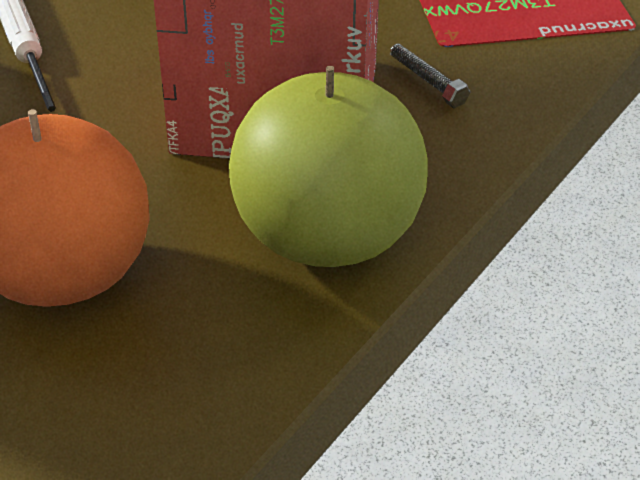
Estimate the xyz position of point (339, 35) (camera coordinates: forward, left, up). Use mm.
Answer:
(401, -7, 68)

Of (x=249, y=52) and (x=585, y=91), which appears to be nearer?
(x=249, y=52)

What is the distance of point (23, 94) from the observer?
472 mm

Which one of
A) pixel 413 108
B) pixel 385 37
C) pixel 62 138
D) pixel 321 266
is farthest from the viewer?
pixel 385 37

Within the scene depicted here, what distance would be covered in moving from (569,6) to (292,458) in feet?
0.850

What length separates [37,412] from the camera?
0.355m

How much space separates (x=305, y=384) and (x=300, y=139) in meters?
0.074

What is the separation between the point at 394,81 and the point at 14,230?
186 mm

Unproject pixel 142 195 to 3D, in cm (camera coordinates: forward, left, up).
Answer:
(37.3, 5.5, 1.4)

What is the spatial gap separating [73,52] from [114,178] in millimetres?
150

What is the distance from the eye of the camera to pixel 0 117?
0.461 meters

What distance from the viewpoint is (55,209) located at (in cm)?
35.0

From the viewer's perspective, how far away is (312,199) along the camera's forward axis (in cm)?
36.2

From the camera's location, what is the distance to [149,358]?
0.371 meters

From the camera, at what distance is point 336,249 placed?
37.3cm

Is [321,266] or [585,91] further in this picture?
[585,91]

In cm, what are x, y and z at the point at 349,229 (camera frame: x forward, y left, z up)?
(36.8, -0.9, 0.3)

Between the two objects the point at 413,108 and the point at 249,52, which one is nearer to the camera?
the point at 249,52

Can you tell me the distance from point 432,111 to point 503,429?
0.942 meters

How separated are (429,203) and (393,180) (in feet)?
0.199

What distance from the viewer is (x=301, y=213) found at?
36.5 cm

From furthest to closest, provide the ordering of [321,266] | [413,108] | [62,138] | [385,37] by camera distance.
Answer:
[385,37] → [413,108] → [321,266] → [62,138]

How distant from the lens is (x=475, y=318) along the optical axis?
1481 mm
